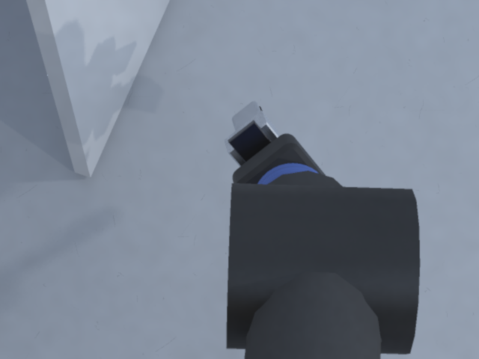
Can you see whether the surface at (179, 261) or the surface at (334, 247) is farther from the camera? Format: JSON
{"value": "surface at (179, 261)"}
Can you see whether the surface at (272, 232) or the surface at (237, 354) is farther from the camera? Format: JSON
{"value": "surface at (237, 354)"}
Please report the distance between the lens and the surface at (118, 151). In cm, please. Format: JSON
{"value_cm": 109.9}
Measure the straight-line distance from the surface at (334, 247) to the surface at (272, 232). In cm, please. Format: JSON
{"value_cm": 3.4}
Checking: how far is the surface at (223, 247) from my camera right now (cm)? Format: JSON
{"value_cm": 106.7}
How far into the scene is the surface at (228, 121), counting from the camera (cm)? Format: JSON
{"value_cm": 111.0}
